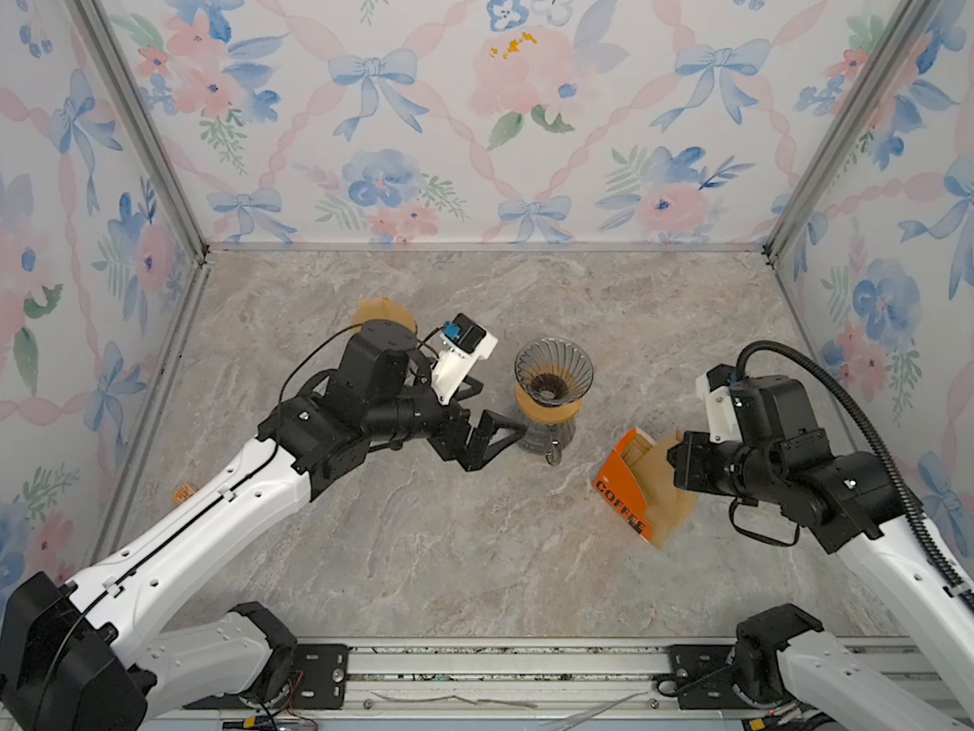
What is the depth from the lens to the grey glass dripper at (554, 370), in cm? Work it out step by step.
Physical size ≈ 10.7 cm
Opposite edges: (554, 335), (554, 406)
Size in pixels = 406 - 335 = 71 px
Focal length ≈ 600 px
Distance from the camera = focal length · physical size / size in pixels = 600 · 10.7 / 71 = 90.4 cm
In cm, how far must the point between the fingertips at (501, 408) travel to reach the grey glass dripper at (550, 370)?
20.1
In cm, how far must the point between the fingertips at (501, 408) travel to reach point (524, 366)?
15.6
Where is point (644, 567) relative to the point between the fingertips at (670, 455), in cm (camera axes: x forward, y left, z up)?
6.3, 1.3, -17.2
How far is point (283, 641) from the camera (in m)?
0.653
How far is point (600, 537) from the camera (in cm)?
87.5
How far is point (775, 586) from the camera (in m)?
0.832
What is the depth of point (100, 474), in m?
0.948
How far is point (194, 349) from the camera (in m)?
1.097
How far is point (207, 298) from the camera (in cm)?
117.5
